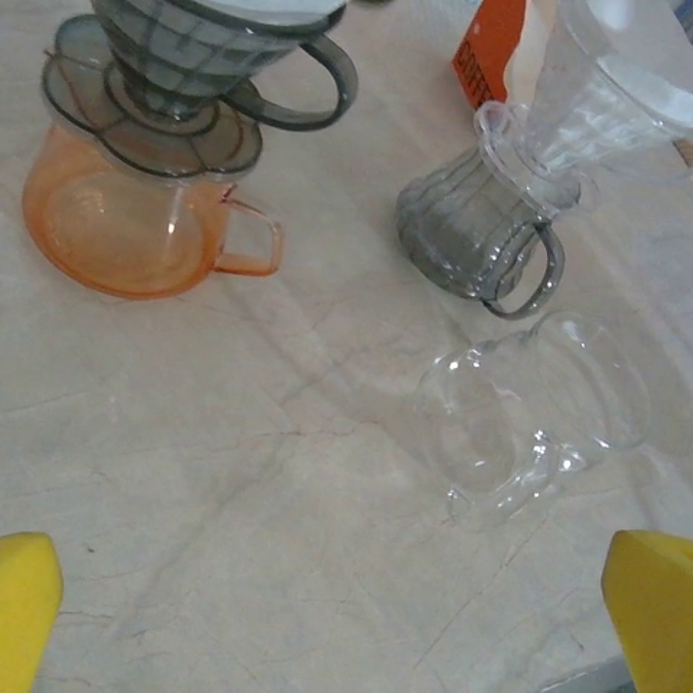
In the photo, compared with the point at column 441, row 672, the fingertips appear higher.
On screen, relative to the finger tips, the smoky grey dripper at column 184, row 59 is higher.
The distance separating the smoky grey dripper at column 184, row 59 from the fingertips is 174 mm.
